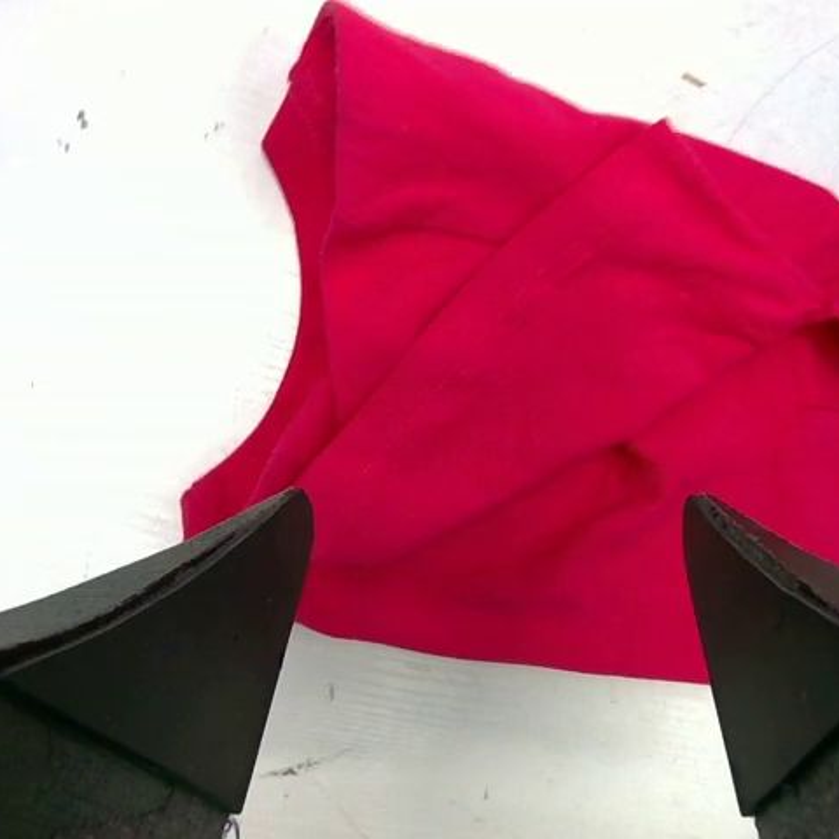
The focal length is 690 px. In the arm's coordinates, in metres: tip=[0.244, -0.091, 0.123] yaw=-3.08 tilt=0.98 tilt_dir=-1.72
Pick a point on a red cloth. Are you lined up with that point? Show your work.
Red cloth: pixel (579, 318)
Going straight down, the gripper lands at: (431, 491)
Offset right in the image ≈ 0.054 m
Offset up in the image ≈ 0.065 m
Image right, in the arm's axes = (cos(yaw), sin(yaw)) = (cos(-3.08), sin(-3.08)) = (-0.998, -0.062)
Image up, in the arm's axes = (-sin(yaw), cos(yaw)) = (0.062, -0.998)
Move = offset right × image right + offset up × image up = 0.054 × (-0.998, -0.062) + 0.065 × (0.062, -0.998) = (-0.050, -0.068) m
New position = tip + move = (0.244, -0.091) + (-0.050, -0.068) = (0.194, -0.159) m
Length of the move = √((-0.050)² + (-0.068)²) = 0.084 m
Lined up (within 0.02 m)? 0.084 ≥ 0.02, so no
